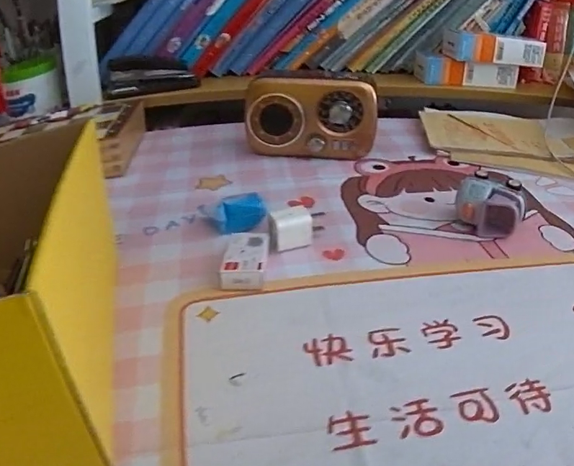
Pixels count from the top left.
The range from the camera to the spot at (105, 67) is 0.70 metres.
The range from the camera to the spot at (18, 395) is 0.20 metres.
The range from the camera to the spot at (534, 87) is 0.74 metres.
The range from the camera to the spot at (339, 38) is 0.74 metres.
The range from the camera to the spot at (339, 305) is 0.36 metres.
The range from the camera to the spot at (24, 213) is 0.38 metres.
